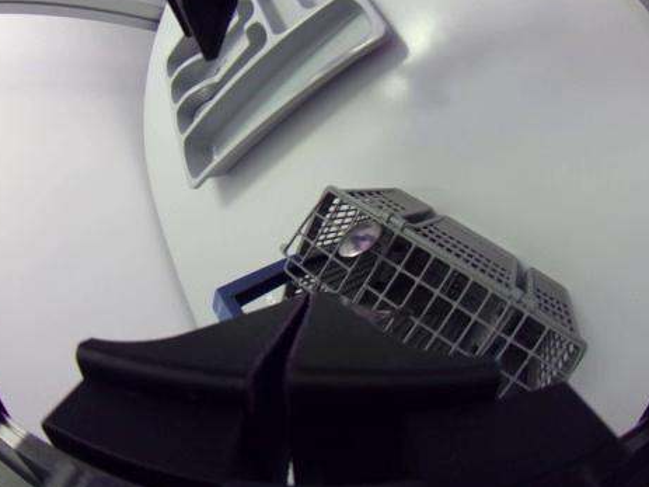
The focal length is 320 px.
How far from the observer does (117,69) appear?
72.5 cm

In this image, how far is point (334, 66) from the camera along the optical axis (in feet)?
0.97

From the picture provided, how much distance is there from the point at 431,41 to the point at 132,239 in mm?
671

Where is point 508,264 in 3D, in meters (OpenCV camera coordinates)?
(0.151, 0.020, 0.230)

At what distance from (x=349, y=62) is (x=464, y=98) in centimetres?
12.7

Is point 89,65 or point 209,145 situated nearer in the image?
point 209,145

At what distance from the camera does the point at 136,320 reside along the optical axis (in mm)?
551

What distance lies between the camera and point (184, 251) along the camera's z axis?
1.995 feet

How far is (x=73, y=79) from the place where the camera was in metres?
0.60

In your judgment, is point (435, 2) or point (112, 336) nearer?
point (435, 2)

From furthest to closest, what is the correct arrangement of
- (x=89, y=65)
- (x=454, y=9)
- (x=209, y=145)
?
(x=89, y=65) → (x=209, y=145) → (x=454, y=9)

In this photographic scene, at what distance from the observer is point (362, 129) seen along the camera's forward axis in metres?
0.34

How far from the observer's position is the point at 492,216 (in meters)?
0.27

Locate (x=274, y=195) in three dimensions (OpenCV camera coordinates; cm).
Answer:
(-7.0, -6.5, 43.0)

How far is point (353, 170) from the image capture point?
35.1 cm

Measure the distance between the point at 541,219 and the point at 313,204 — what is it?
26.3 centimetres

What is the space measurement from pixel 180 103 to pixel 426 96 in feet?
1.29

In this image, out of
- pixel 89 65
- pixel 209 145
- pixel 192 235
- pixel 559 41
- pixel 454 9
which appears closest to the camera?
pixel 559 41

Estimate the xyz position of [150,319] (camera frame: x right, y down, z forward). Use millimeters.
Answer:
(-357, 163, 575)

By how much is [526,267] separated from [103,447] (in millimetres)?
318

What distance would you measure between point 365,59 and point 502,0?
17.3cm

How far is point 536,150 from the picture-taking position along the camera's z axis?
23.3 centimetres

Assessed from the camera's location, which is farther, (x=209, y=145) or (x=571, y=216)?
(x=209, y=145)
